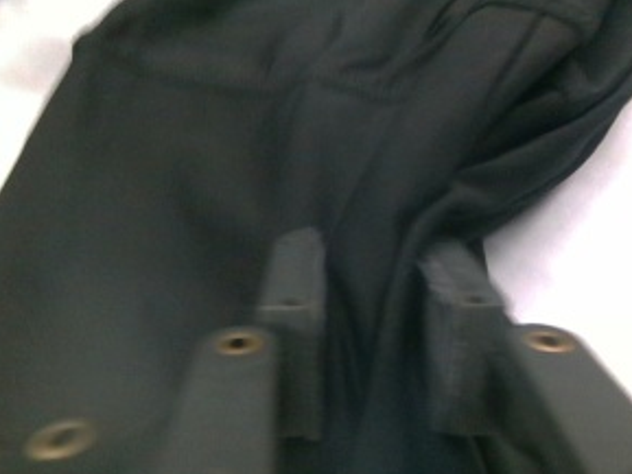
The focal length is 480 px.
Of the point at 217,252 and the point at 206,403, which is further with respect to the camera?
the point at 217,252

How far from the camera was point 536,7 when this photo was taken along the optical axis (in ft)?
0.466

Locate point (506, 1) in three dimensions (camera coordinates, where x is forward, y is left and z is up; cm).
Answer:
(14.7, -5.9, 7.4)

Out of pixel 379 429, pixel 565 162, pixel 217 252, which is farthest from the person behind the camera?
pixel 217 252

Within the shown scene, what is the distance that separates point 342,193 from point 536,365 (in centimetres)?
8.1

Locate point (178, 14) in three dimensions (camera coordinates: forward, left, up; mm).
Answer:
(194, 56, 91)

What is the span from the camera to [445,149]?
0.120m

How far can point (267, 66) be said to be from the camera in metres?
0.180

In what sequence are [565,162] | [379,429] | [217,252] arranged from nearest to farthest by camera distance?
1. [379,429]
2. [565,162]
3. [217,252]

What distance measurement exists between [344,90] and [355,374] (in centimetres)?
10.0

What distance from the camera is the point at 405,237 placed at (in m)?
0.110

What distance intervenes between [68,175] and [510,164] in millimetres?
153

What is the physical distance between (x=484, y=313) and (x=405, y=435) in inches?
1.23

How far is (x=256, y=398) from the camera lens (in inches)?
2.37

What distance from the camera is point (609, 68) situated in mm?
138

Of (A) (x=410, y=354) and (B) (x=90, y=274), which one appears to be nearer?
(A) (x=410, y=354)

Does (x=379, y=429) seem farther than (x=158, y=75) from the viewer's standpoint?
No

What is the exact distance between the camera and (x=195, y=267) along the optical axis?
0.161 metres

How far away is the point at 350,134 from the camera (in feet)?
0.486

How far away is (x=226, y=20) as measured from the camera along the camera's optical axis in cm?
19.3

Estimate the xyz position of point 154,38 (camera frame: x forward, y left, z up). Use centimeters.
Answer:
(19.4, 6.6, 8.1)

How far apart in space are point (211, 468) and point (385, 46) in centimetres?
15.3

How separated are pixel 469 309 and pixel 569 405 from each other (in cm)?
2.3
